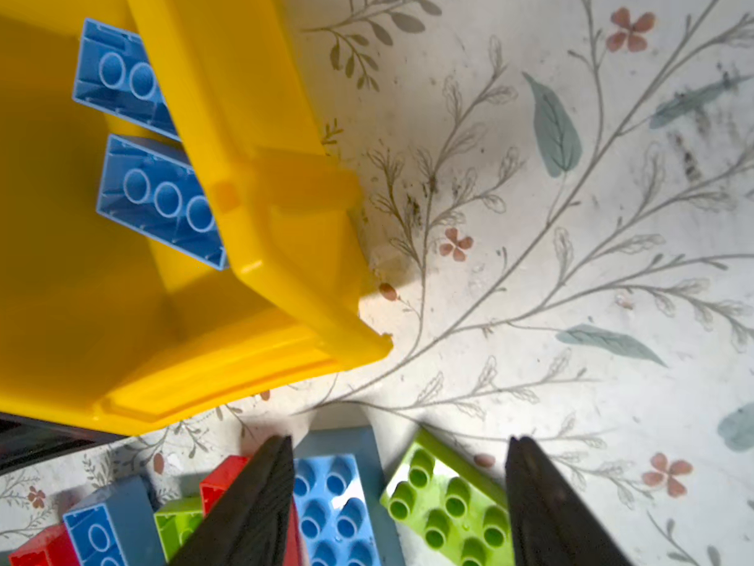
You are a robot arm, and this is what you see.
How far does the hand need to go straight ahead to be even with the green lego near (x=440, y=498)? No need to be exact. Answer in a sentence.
Moving straight along its axis, the tool tip reaches the level of the green lego near (x=440, y=498) after 4 centimetres.
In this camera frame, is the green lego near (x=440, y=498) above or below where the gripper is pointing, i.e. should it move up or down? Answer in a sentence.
From the wrist cam's viewpoint, getting the tool on the green lego near (x=440, y=498) means going down.
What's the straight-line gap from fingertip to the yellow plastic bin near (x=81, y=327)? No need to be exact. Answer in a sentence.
From the end effector fingertips to the yellow plastic bin it is 15 centimetres.
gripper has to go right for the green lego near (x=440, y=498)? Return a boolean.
True
